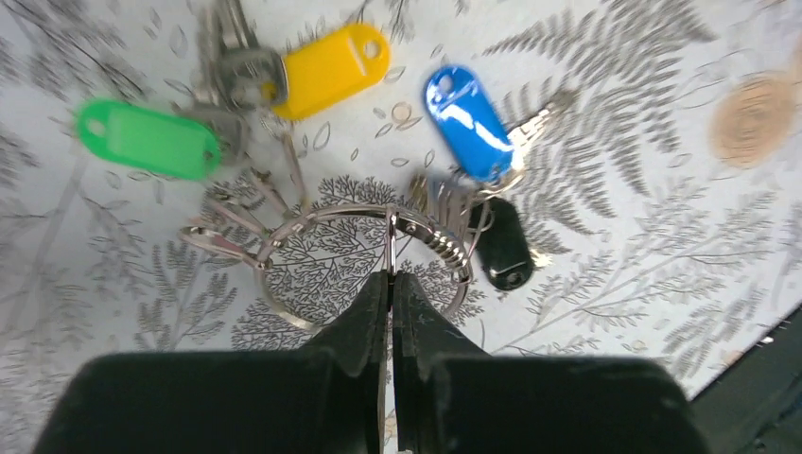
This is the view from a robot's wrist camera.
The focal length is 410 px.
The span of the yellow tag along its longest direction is 4.0cm.
